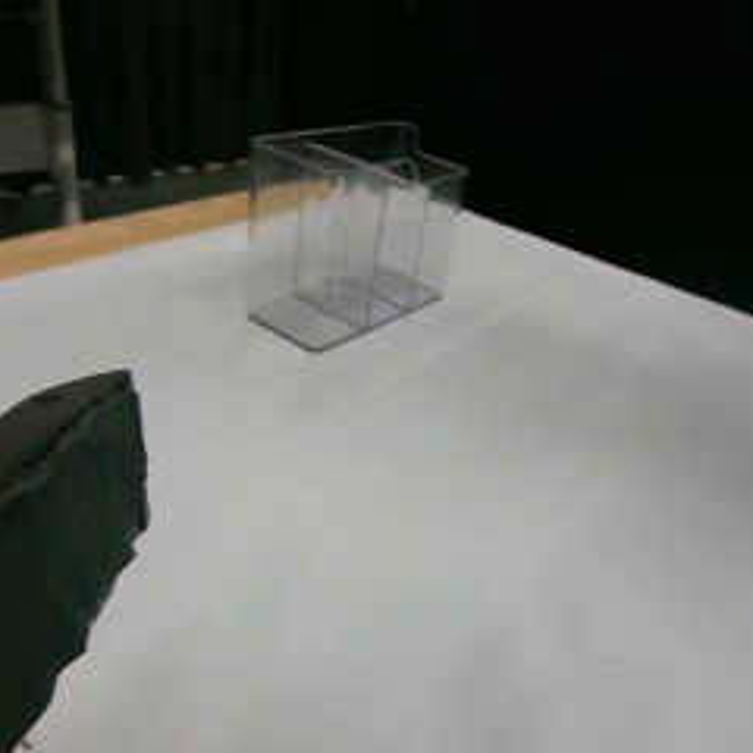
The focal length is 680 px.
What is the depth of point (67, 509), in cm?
7.1
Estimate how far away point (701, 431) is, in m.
0.371
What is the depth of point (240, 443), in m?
0.302
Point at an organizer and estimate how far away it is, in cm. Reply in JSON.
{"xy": [352, 196], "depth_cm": 34.4}
